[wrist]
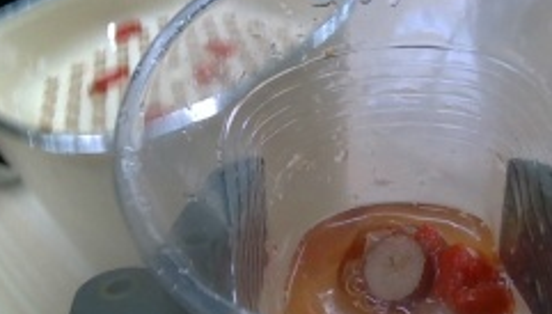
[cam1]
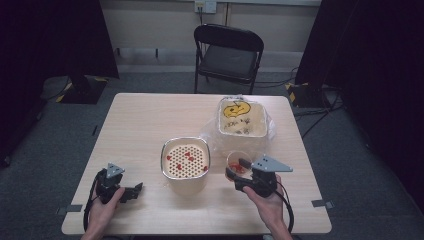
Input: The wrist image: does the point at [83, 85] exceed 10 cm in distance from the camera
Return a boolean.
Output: true
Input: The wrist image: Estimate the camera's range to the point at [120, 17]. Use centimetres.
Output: 26.4 cm
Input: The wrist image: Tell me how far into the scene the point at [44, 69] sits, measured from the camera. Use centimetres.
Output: 24.5 cm
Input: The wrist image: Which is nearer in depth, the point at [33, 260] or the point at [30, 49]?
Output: the point at [30, 49]
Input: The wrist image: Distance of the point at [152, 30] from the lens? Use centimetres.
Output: 26.2 cm
